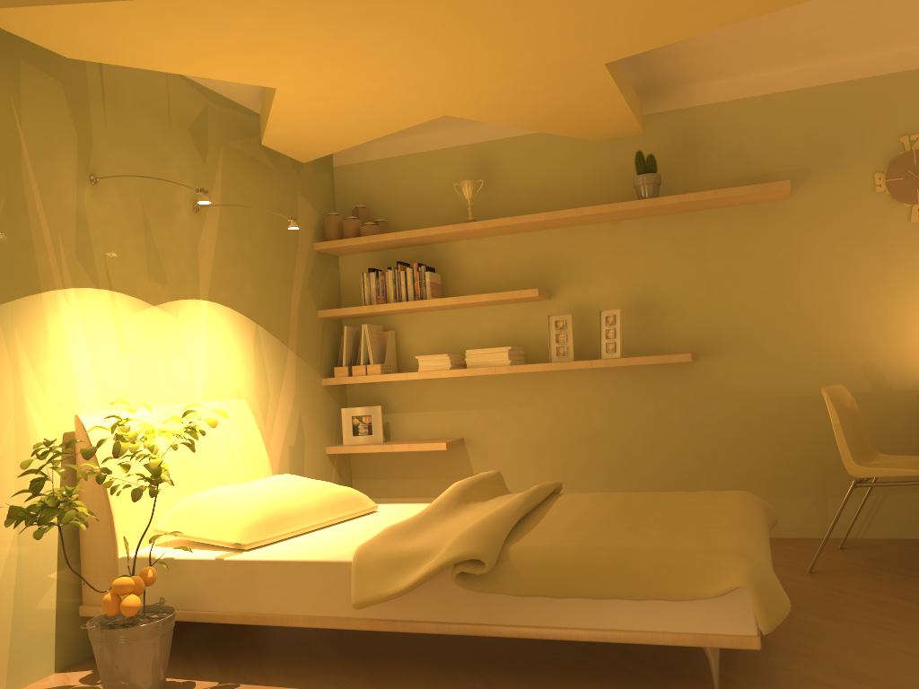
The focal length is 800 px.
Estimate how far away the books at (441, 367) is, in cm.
457.2
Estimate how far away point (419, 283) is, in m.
4.612
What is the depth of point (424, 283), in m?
4.585
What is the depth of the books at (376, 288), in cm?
472.4
